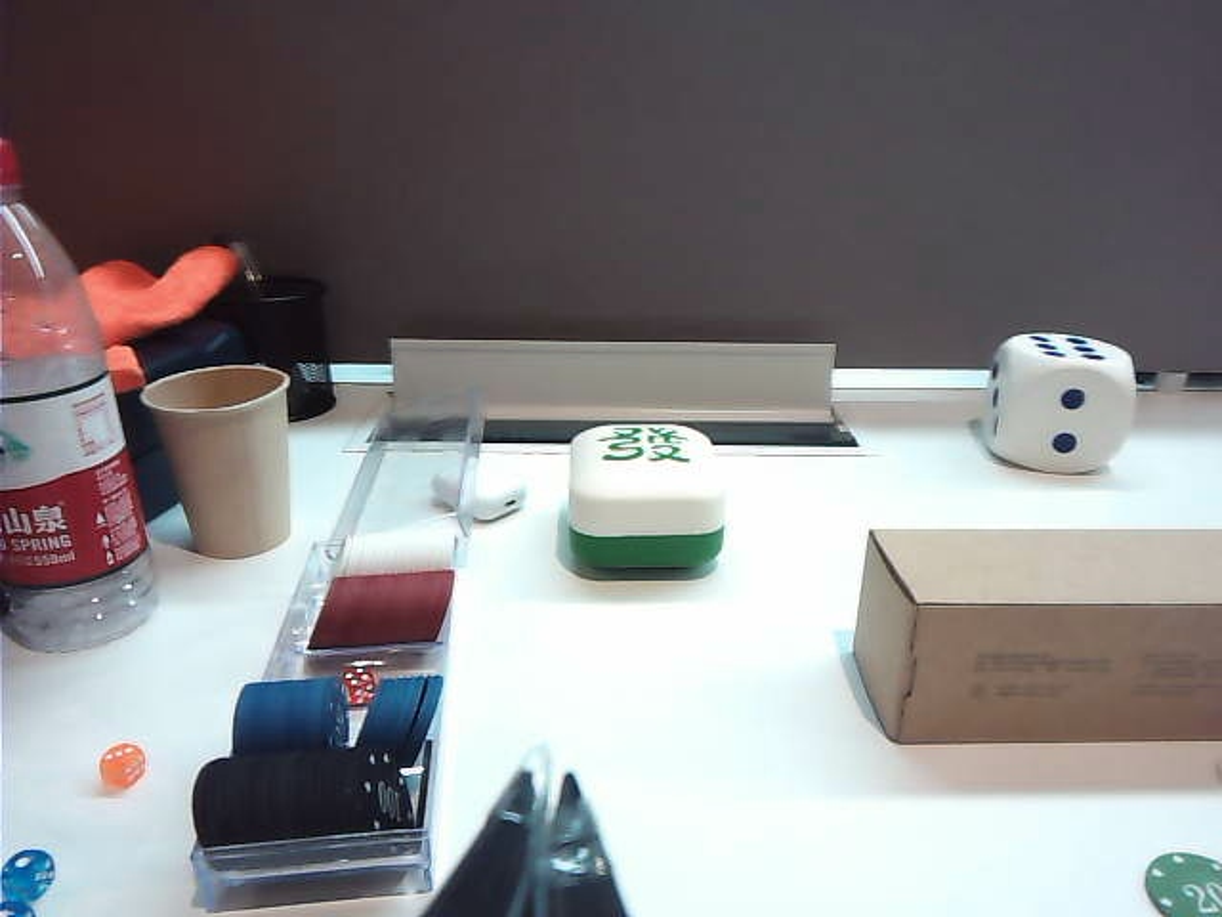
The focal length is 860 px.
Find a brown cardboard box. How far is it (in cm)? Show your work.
Pixel: (1054, 635)
Endpoints: (1037, 532), (1037, 740)
Apparent size = 740 - 532 = 208 px
True size ≈ 8.9 cm
Depth = focal length · true size / apparent size = 860 · 8.9 / 208 = 36.8 cm
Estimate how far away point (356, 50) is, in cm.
64.9
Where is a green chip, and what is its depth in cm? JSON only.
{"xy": [1180, 879], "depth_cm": 29.8}
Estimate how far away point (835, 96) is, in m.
0.666
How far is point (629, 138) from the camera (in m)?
0.678
